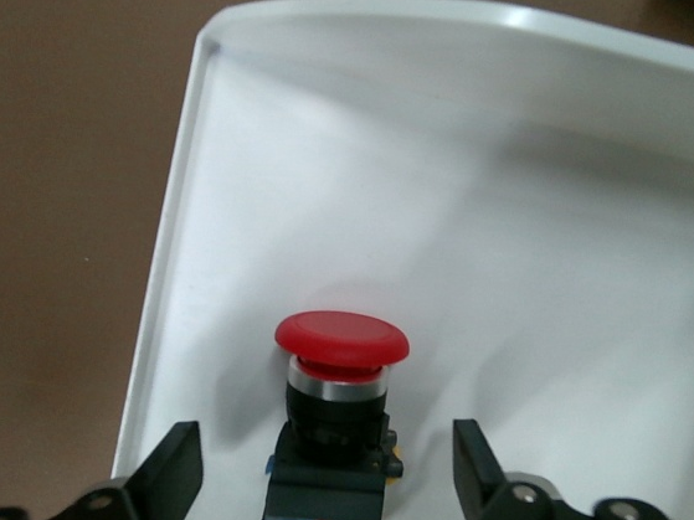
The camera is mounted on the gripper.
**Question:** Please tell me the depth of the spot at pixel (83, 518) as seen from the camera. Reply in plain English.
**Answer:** It's 4.0 inches away.

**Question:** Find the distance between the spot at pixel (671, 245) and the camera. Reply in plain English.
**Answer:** The spot at pixel (671, 245) sits about 6.1 inches away.

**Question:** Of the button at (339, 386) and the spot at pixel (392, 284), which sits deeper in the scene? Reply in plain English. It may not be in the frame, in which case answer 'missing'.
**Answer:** the spot at pixel (392, 284)

